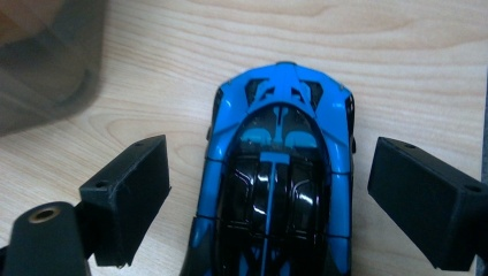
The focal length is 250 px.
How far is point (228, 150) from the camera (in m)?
0.111
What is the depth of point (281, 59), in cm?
15.8
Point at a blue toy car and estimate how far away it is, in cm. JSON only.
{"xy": [272, 225], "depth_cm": 9.2}
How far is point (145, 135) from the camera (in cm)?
15.0
